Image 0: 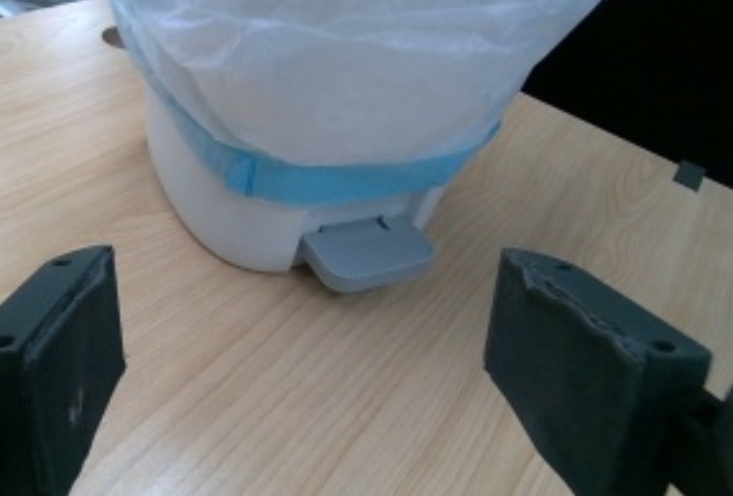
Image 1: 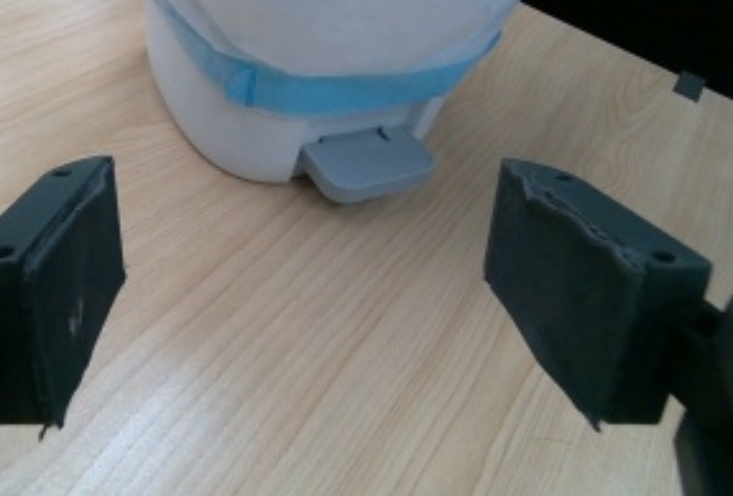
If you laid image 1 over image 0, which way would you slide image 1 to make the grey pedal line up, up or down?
down
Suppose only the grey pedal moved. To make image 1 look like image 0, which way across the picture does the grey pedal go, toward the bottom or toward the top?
toward the bottom
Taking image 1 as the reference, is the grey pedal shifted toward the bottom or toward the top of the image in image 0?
toward the bottom
